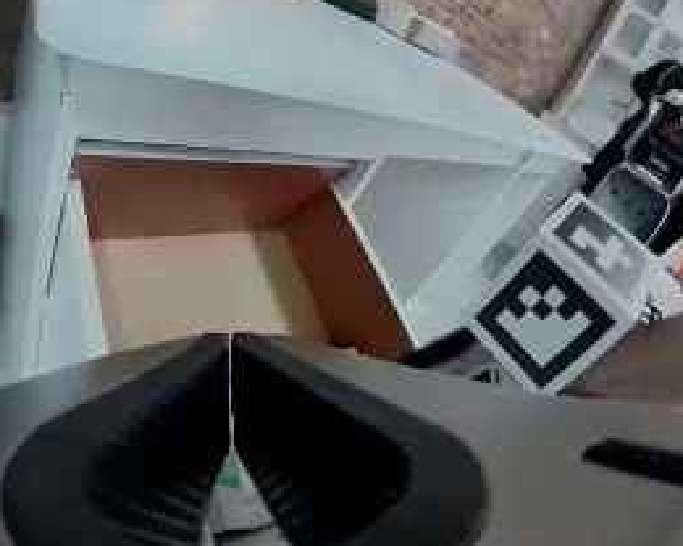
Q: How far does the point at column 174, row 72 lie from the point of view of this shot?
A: It's roughly 13.6 cm from the lens.
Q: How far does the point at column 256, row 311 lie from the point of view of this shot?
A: It's roughly 42.5 cm from the lens.
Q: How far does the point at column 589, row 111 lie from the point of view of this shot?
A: It's roughly 242.6 cm from the lens.
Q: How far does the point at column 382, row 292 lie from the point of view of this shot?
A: It's roughly 42.4 cm from the lens.
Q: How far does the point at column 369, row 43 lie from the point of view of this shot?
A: It's roughly 48.2 cm from the lens.
